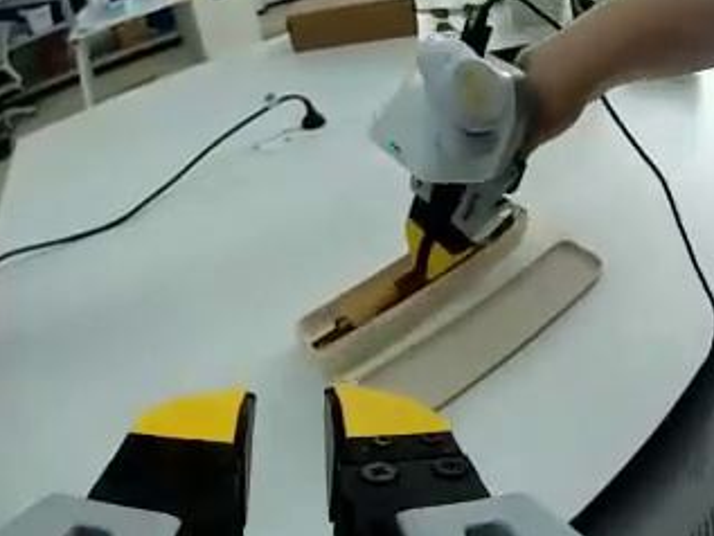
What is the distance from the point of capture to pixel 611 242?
1.357 ft

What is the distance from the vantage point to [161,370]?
38.6 cm

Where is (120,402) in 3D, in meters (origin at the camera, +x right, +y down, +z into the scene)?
(-0.195, 0.123, 0.361)

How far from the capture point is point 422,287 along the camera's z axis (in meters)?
0.40

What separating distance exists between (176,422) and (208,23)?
317.2 centimetres

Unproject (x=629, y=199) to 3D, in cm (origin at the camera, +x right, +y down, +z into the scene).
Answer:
(29.6, -5.8, 45.2)

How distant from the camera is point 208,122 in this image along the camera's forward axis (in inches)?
30.79

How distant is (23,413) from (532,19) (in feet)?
3.76

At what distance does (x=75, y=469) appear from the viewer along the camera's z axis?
31.1 cm

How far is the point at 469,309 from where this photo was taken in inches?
15.41

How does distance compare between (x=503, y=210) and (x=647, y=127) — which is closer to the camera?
(x=503, y=210)

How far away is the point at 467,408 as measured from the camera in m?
0.33

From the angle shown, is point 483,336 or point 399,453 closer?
point 399,453

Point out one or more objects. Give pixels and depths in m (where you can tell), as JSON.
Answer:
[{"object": "round white table", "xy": [167, 298], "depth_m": 0.454}, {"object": "black cable", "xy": [145, 199]}, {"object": "case", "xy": [357, 309], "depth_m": 0.401}, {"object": "lid", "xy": [514, 318], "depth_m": 0.375}]

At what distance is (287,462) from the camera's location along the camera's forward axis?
31.3cm

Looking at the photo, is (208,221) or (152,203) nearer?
(208,221)

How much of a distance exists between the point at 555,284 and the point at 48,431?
456 millimetres

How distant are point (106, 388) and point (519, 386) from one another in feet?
1.10
